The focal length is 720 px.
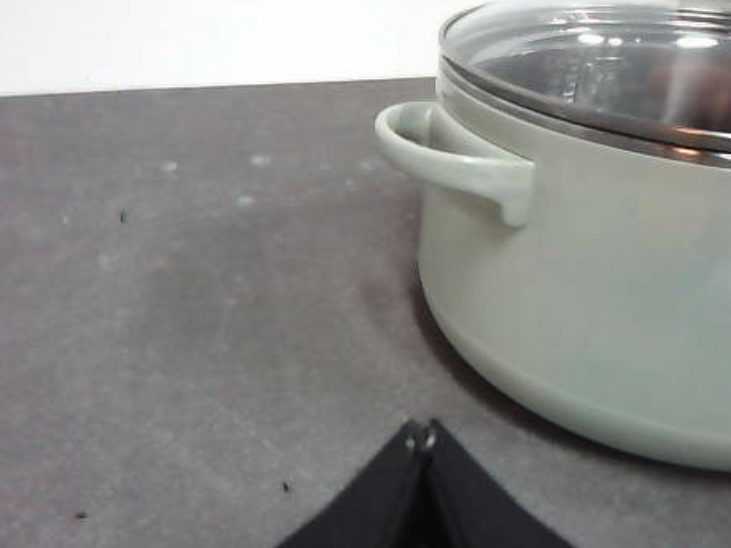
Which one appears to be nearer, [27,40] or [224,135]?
[224,135]

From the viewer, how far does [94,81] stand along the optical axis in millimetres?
703

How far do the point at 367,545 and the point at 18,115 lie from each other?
639mm

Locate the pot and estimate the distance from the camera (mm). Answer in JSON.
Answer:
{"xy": [649, 299], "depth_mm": 228}

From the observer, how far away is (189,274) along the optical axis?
409 mm

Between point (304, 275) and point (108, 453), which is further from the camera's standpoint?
point (304, 275)

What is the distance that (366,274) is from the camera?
40.9cm

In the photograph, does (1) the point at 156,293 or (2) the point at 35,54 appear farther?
(2) the point at 35,54

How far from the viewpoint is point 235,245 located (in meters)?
0.44

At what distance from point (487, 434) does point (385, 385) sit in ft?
0.17

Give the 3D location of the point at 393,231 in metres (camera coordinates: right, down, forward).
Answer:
(0.018, -0.027, 0.454)

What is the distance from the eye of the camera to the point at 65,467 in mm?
284

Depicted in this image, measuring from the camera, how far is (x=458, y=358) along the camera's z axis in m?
0.34

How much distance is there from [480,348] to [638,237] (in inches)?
3.56

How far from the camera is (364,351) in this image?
34.6 cm

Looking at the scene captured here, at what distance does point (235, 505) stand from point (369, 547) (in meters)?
0.19

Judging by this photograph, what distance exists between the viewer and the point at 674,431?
0.805ft

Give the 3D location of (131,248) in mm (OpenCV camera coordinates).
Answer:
(-135, -14, 432)
